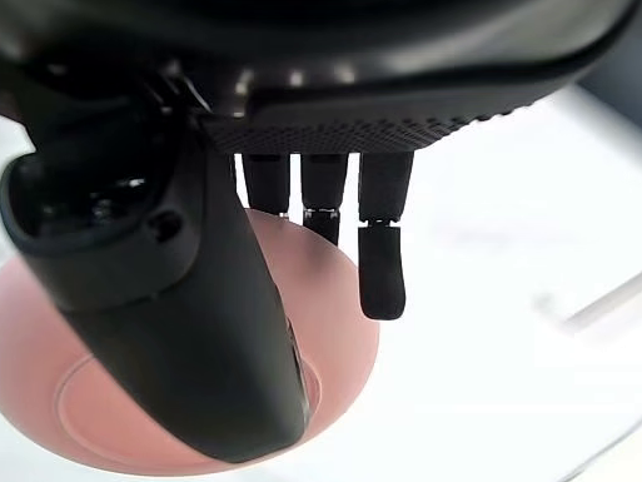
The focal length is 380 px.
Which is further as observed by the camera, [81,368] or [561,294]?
[561,294]

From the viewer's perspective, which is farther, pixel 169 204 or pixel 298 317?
pixel 298 317

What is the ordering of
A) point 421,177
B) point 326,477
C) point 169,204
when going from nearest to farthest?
point 169,204 → point 326,477 → point 421,177

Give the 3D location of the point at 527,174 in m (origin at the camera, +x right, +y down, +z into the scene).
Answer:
(0.329, -0.105, 0.630)

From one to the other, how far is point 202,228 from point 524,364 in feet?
1.835

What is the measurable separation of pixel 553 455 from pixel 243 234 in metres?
0.555

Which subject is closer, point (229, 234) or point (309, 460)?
point (229, 234)

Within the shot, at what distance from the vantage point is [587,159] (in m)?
0.627

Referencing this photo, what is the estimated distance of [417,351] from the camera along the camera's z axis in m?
0.529

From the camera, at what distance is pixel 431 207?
2.047 ft

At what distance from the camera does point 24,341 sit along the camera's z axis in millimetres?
118

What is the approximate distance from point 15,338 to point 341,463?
0.457 metres

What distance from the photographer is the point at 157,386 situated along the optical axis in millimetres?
63

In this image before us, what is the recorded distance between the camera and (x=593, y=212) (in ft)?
1.923

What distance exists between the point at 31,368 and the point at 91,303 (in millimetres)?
101

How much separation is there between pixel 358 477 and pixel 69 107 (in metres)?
0.530

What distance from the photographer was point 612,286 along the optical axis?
1.764 ft

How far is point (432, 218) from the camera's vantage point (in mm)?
616

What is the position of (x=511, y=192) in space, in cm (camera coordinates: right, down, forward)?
(29.9, -7.6, 62.0)

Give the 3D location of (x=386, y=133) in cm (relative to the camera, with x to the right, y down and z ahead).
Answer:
(1.2, -2.0, 7.1)

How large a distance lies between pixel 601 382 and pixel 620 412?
38mm

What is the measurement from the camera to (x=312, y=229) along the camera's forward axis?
0.147 m

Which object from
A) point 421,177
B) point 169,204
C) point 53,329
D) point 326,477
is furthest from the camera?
point 421,177
